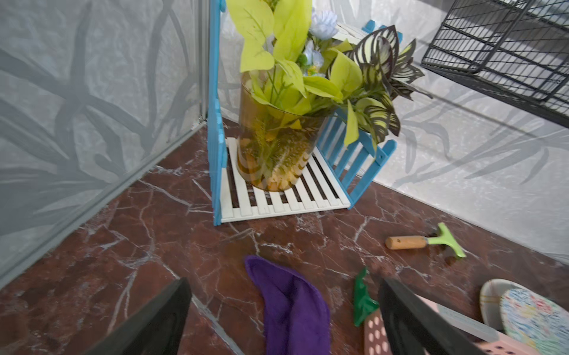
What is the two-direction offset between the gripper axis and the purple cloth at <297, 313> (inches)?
Right by 0.7 in; down by 6.6 in

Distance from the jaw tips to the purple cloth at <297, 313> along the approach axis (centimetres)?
About 8.8 cm

